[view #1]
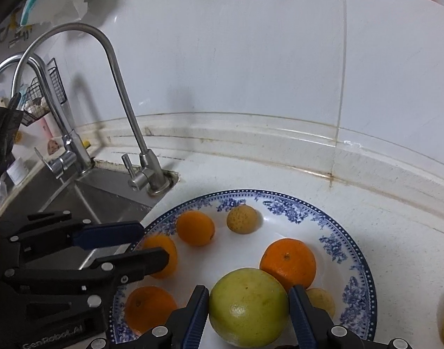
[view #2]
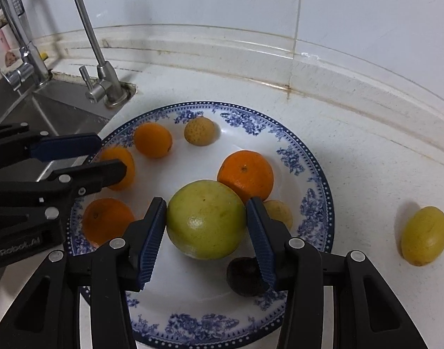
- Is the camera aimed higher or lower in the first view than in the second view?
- Higher.
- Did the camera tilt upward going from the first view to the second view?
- No.
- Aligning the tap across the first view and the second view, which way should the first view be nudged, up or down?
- Up.
